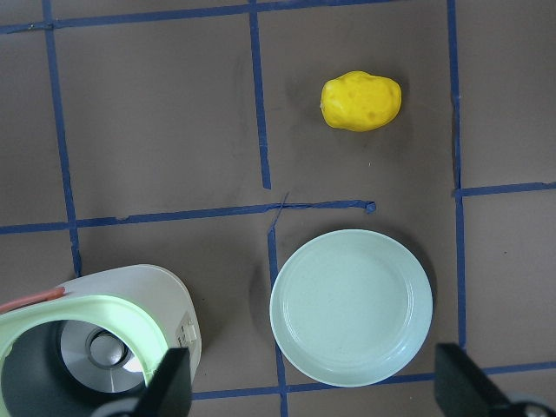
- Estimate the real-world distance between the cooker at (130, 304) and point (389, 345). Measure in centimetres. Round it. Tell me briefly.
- I get 33 cm.
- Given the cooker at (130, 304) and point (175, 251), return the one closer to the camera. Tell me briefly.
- The cooker at (130, 304), I think.
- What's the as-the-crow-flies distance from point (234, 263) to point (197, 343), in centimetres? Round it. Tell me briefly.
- Approximately 10 cm.
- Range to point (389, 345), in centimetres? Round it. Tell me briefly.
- I'd estimate 51 cm.
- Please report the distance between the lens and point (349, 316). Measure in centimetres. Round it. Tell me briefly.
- The camera is 51 cm from point (349, 316).
